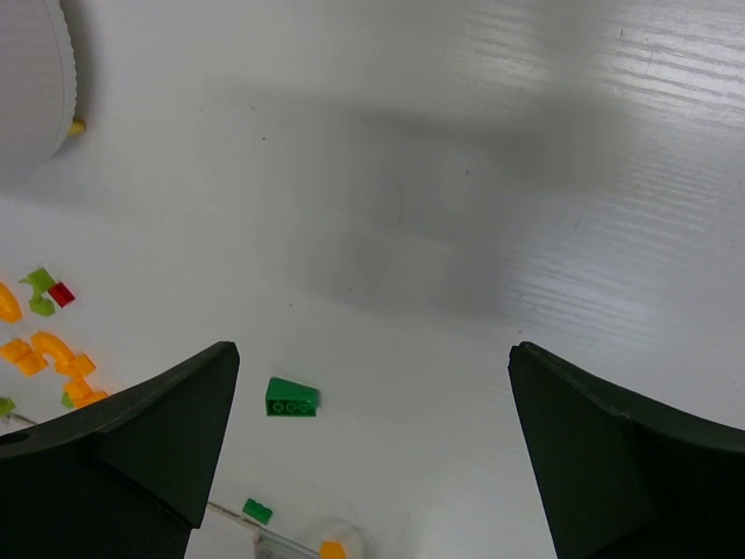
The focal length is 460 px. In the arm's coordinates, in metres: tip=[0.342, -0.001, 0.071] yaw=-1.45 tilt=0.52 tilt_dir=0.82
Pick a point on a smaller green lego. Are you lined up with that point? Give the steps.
Smaller green lego: pixel (254, 509)
Spot straight below the gripper: (437, 252)
Offset right in the picture: about -0.141 m
Offset up in the picture: about -0.249 m
Picture right, in the arm's axes = (cos(yaw), sin(yaw)) = (cos(-1.45), sin(-1.45)) = (0.121, -0.993)
Picture up, in the arm's axes = (-sin(yaw), cos(yaw)) = (0.993, 0.121)
Move = offset right * picture right + offset up * picture up = -0.141 * (0.121, -0.993) + (-0.249) * (0.993, 0.121) = (-0.264, 0.110) m
Goal = tip + move = (0.342, -0.001) + (-0.264, 0.110) = (0.078, 0.109) m
Length of the move = sqrt((-0.264)^2 + 0.110^2) = 0.286 m
Lined up (within 0.02 m)? 0.286 >= 0.02, so no
